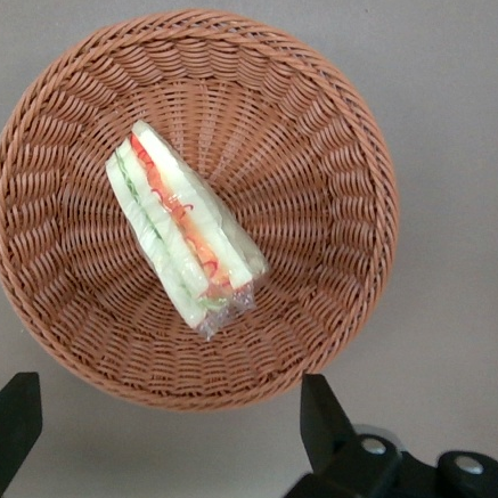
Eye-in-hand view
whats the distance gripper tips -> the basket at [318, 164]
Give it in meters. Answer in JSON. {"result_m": 0.231}
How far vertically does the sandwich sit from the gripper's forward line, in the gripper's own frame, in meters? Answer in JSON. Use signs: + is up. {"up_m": 0.041}
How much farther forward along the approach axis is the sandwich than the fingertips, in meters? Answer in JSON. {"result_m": 0.112}
